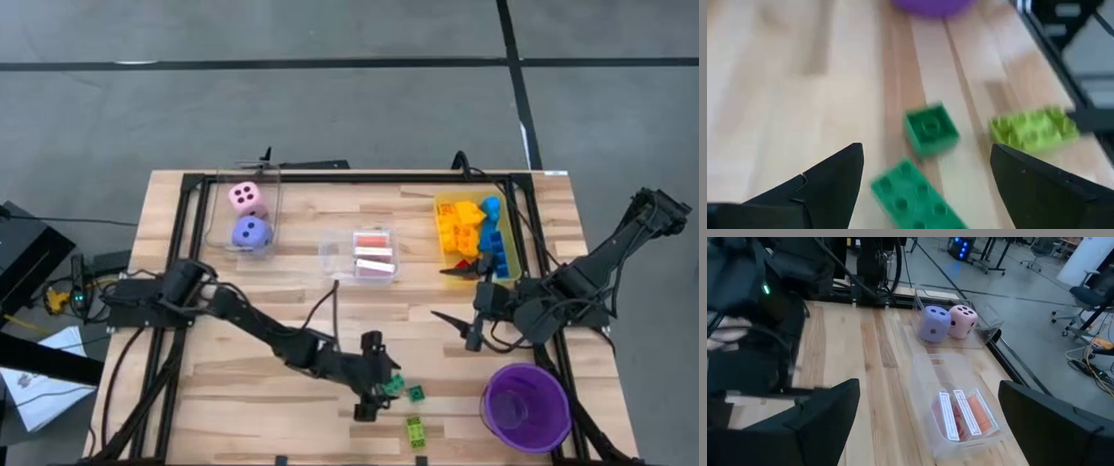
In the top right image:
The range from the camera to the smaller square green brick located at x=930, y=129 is 18 centimeters.
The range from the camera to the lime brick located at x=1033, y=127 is 18 centimeters.
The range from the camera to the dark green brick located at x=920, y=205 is 14 centimeters.
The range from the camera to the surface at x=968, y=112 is 21 centimeters.
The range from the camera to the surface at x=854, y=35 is 26 centimeters.
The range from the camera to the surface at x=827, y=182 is 7 centimeters.
